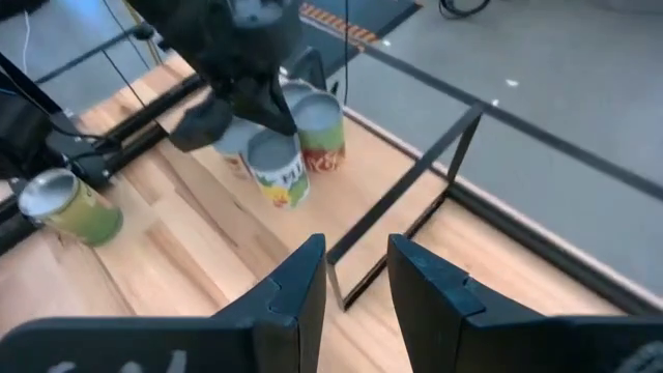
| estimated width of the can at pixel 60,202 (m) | 0.068 |
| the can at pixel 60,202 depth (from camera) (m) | 0.410 |
